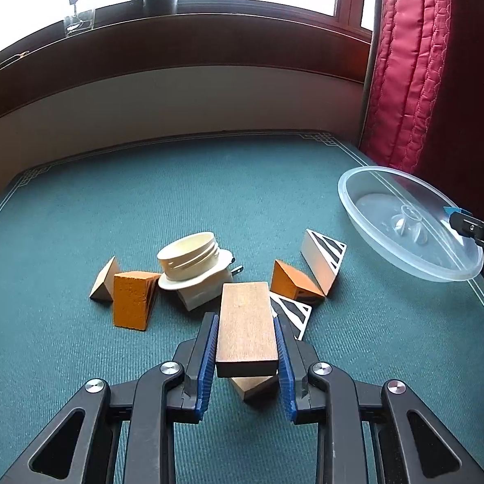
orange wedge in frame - 1
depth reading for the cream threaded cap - 0.184 m
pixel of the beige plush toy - No beige plush toy visible
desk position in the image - <88, 207>
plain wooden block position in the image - <247, 330>
